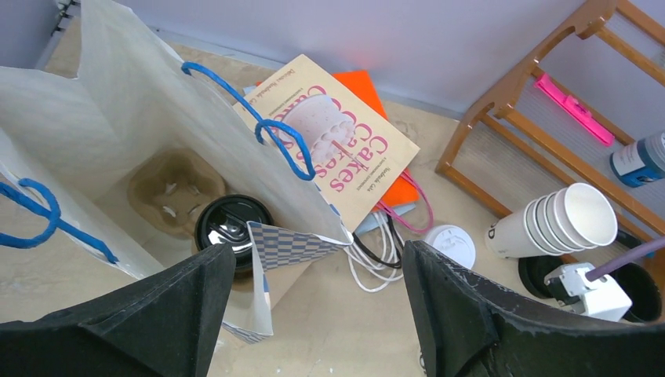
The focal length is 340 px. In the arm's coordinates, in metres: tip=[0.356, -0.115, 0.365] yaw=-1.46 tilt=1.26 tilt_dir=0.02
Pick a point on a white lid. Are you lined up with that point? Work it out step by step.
White lid: pixel (446, 237)
Going straight down, the gripper lands at: (261, 310)
Offset right in the picture ≈ 0.278 m
Offset up in the picture ≈ 0.112 m
Picture right, in the arm's axes = (cos(yaw), sin(yaw)) = (cos(-1.46), sin(-1.46)) = (0.111, -0.994)
Picture up, in the arm's axes = (-sin(yaw), cos(yaw)) = (0.994, 0.111)
Move = offset right × picture right + offset up × picture up = 0.278 × (0.111, -0.994) + 0.112 × (0.994, 0.111) = (0.142, -0.264) m
Goal = tip + move = (0.356, -0.115) + (0.142, -0.264) = (0.498, -0.379) m
Length of the move = √(0.142² + (-0.264)²) = 0.300 m
Lined up (within 0.02 m)? 0.300 ≥ 0.02, so no
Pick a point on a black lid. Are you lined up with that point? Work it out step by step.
Black lid: pixel (234, 210)
Going straight down, the gripper lands at: (261, 310)
Offset right in the picture ≈ -0.047 m
Offset up in the picture ≈ 0.099 m
Picture right, in the arm's axes = (cos(yaw), sin(yaw)) = (cos(-1.46), sin(-1.46)) = (0.111, -0.994)
Picture up, in the arm's axes = (-sin(yaw), cos(yaw)) = (0.994, 0.111)
Move = offset right × picture right + offset up × picture up = -0.047 × (0.111, -0.994) + 0.099 × (0.994, 0.111) = (0.093, 0.058) m
Goal = tip + move = (0.356, -0.115) + (0.093, 0.058) = (0.449, -0.057) m
Length of the move = √(0.093² + 0.058²) = 0.110 m
Lined up (within 0.02 m)? 0.110 ≥ 0.02, so no
